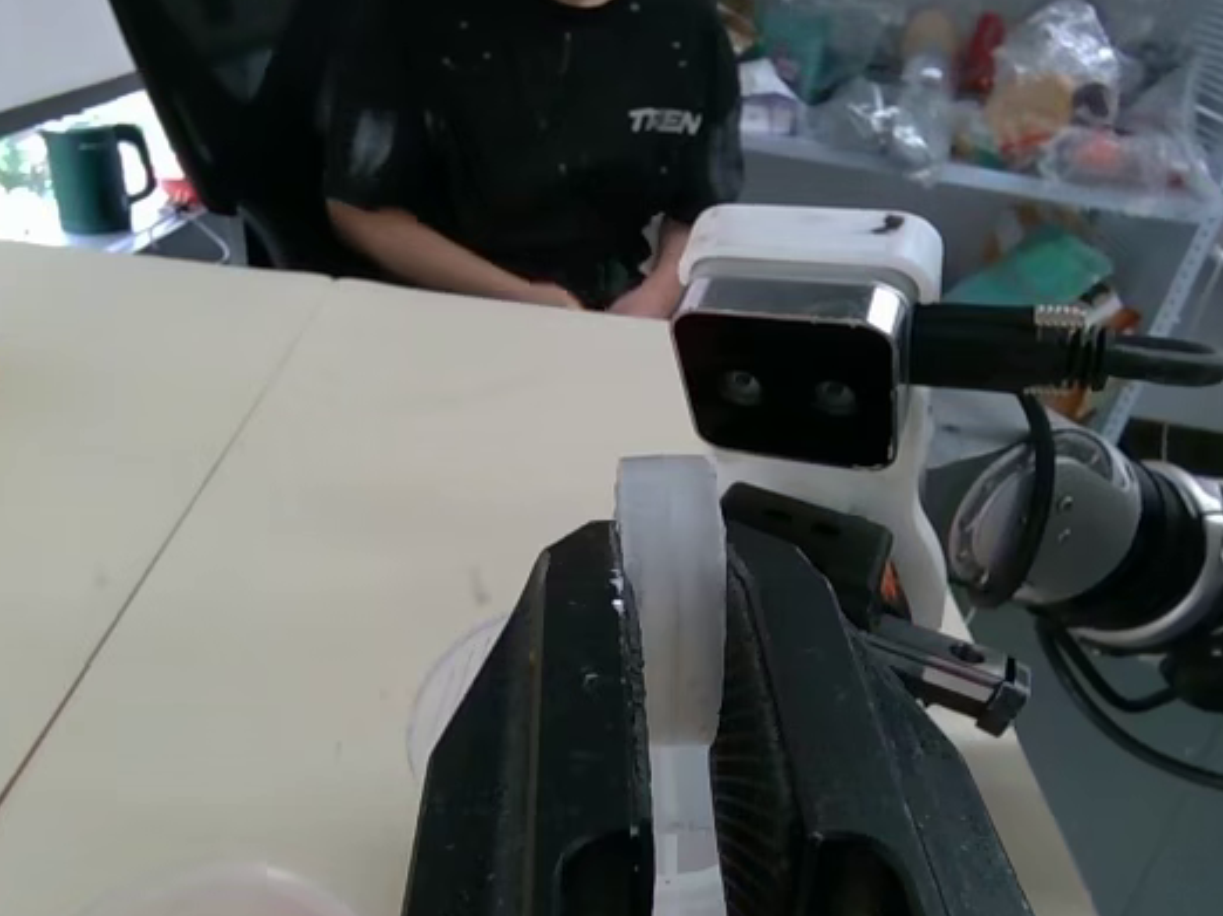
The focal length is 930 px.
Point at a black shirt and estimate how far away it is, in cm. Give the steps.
Pixel: (523, 106)
Edges: (357, 11), (742, 172)
Apparent span = √((742 - 357)² + (172 - 11)²) = 417 px
Actual span ≈ 44.8 cm
Depth = focal length · actual span / apparent span = 930 · 44.8 / 417 = 99.9 cm
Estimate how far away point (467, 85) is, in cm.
94.5
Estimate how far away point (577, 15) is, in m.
0.927
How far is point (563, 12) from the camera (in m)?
0.924
